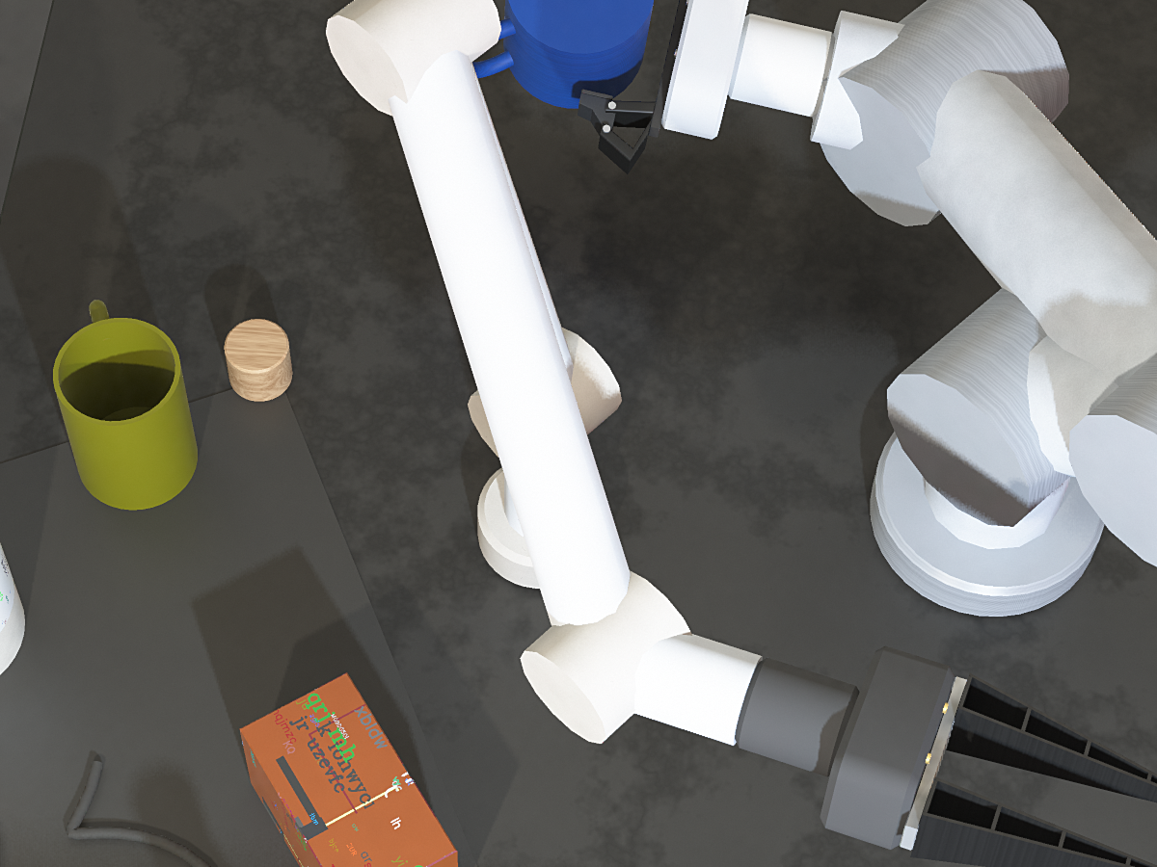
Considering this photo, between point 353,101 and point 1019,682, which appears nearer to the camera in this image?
point 1019,682

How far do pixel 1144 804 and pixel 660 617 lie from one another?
0.403 meters

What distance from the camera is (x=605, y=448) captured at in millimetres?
1596

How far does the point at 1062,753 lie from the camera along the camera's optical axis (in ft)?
3.997

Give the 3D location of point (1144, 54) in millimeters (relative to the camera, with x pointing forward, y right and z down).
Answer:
(1761, 382, -256)

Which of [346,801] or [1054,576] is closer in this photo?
[346,801]

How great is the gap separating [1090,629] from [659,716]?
0.410 m

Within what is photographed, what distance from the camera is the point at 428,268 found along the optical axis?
1659 mm

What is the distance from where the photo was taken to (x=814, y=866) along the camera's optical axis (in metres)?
1.463

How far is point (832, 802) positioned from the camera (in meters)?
1.192

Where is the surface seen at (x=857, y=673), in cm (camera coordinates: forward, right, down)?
(152.4, 16.3, 14.1)

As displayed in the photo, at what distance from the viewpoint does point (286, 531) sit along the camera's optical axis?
156.0 centimetres

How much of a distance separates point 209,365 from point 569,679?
48.9 centimetres

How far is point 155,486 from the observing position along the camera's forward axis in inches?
60.87

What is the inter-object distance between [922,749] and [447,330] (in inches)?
21.55

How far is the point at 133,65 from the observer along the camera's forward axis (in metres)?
1.733
